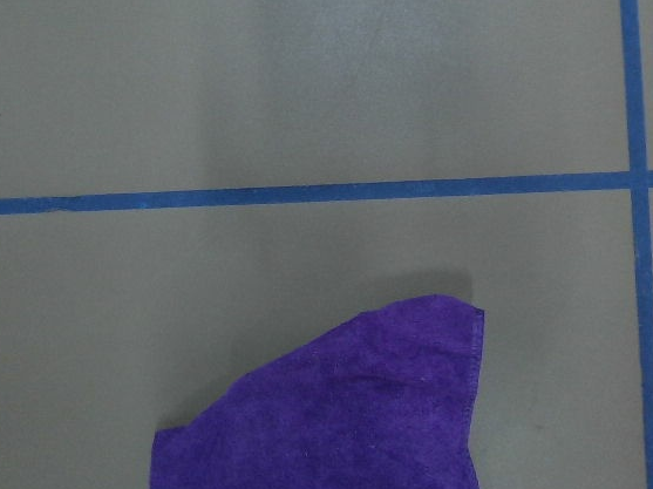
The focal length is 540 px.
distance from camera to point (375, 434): 300mm.
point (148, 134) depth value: 329mm.
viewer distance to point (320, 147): 320mm.
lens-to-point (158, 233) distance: 328mm.
